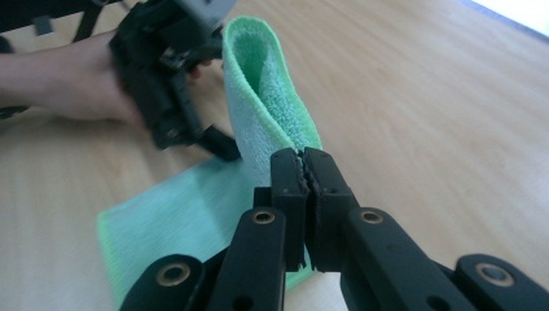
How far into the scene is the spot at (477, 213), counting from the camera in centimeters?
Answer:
22.0
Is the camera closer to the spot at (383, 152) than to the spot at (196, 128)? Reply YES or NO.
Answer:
NO
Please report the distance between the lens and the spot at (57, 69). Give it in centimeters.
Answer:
21.3
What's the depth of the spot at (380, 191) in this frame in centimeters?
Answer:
23.1
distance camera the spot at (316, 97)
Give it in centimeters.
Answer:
29.5
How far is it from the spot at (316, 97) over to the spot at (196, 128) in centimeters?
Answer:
14.0
